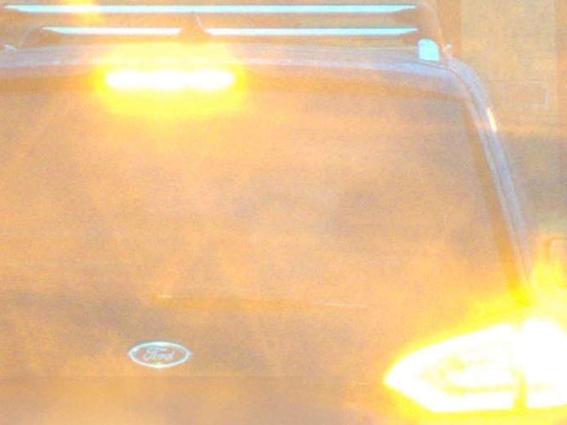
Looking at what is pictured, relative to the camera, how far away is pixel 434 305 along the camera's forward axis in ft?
18.3

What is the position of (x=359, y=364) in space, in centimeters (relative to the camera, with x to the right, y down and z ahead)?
(15, 29, 554)

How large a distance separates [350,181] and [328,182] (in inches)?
1.7

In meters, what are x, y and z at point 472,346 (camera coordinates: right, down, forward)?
(0.37, 0.26, 5.62)

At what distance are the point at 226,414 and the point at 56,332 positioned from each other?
14.3 inches

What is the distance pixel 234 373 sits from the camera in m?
5.55

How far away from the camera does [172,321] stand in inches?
220

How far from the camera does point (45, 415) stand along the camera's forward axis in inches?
220

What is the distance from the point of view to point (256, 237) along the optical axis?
5.56 meters

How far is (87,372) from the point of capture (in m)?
5.55

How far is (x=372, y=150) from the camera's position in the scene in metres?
5.56

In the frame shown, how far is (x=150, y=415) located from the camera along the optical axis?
5570mm

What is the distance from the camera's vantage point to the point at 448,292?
219 inches

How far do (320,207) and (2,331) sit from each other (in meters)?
0.66

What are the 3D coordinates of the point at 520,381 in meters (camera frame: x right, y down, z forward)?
(0.46, 0.33, 5.58)
